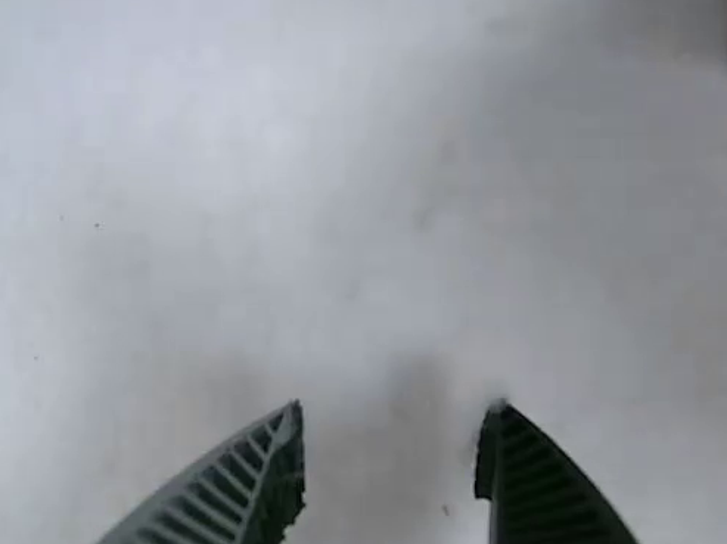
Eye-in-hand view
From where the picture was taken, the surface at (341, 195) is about 0.160 metres away.
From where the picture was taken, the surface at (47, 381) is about 0.170 metres away.
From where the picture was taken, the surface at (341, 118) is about 0.166 metres away.
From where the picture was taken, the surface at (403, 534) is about 0.135 metres away.
